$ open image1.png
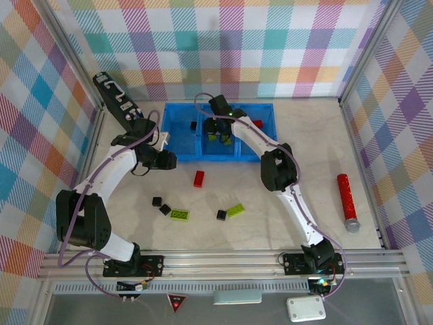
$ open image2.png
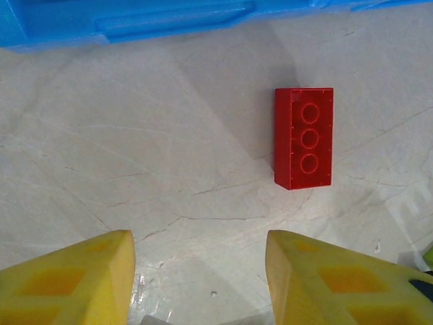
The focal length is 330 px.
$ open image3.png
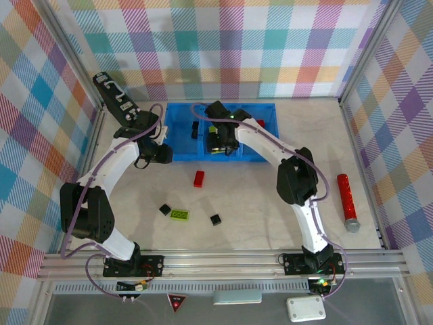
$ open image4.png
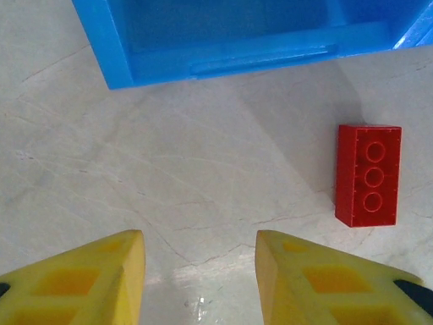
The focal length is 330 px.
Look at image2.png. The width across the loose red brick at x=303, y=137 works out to 0.037 m.
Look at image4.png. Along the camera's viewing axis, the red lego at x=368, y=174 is 0.209 m out.
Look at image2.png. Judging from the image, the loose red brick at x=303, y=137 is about 0.063 m long.
